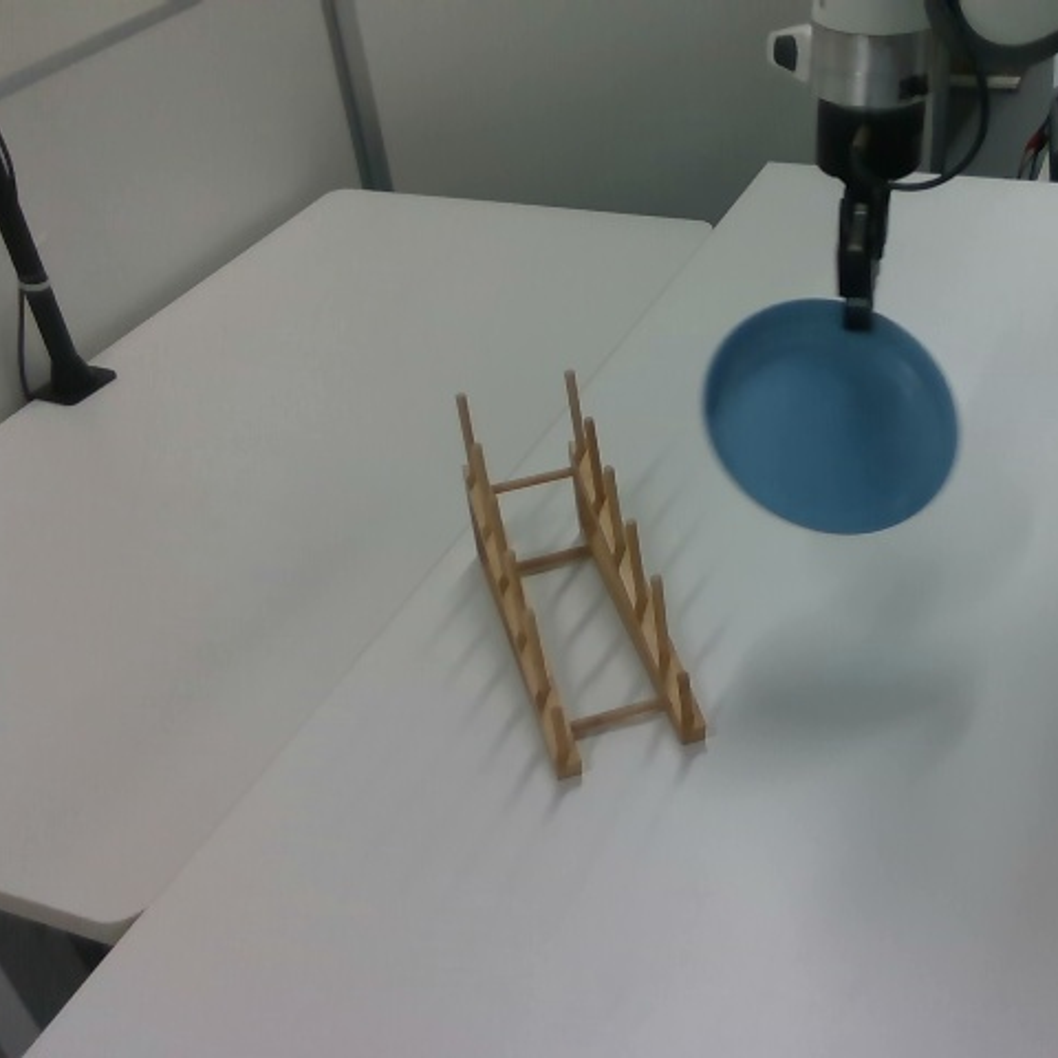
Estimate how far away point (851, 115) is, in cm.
93.4
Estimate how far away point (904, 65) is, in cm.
88.5
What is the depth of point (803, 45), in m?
0.922
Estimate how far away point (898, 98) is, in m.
0.897
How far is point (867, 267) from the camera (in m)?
0.957
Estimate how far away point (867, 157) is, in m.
0.927
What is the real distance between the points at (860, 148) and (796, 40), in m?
0.089
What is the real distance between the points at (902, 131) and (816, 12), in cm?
9.8
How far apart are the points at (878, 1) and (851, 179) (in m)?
0.122
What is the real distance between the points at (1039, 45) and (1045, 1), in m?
0.028
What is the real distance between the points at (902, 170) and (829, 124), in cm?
6.0
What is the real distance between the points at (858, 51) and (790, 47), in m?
0.080
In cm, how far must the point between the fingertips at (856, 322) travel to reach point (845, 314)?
1.7
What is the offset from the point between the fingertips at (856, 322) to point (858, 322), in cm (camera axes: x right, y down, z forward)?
-0.1, 0.3, -1.9
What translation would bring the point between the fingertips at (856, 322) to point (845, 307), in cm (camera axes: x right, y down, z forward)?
-1.1, -0.9, -1.6
